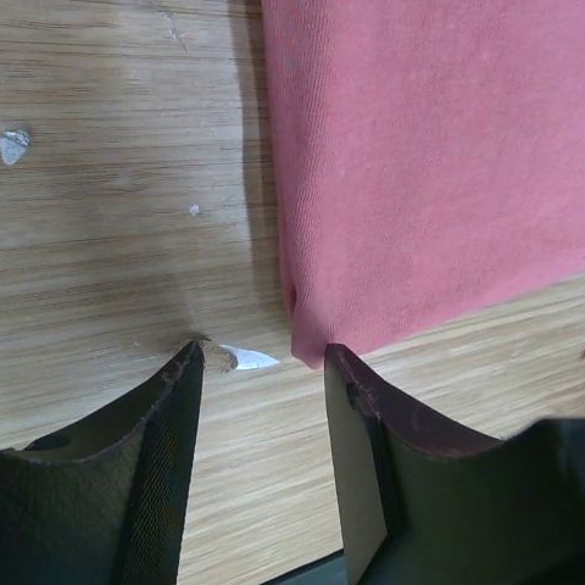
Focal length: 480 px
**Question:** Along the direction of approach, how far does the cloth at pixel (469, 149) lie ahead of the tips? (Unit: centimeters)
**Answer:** 4.2 cm

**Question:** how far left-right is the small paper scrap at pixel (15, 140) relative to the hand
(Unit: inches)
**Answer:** Left: 2.1 in

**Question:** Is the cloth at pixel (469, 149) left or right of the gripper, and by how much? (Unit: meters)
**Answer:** Right: 0.061 m

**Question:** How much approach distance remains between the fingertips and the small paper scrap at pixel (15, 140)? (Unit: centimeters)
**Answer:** 1.1 cm

